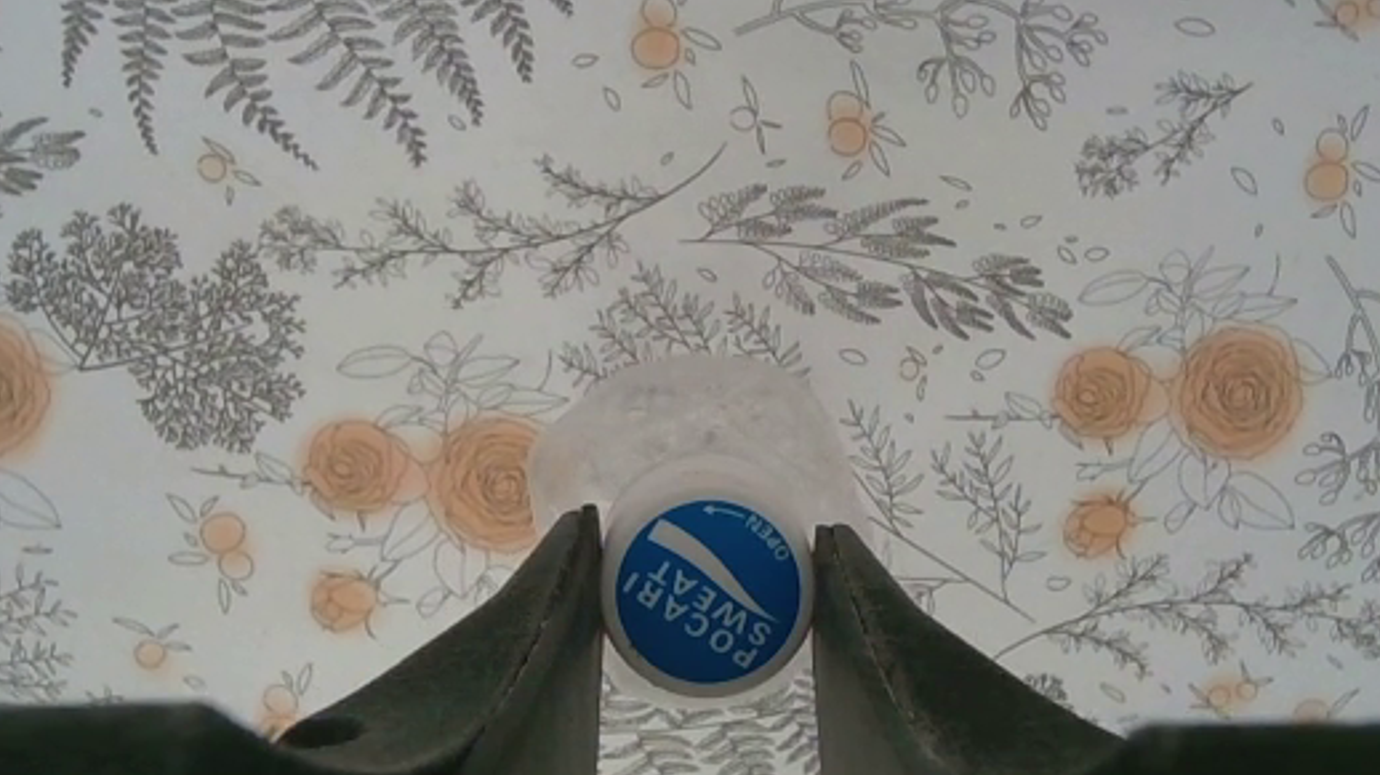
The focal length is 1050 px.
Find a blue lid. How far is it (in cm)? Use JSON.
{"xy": [707, 595], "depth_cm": 12.9}
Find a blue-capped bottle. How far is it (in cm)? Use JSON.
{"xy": [712, 470], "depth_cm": 13.5}
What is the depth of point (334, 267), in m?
0.290
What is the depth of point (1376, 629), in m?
0.317
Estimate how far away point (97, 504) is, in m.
0.295
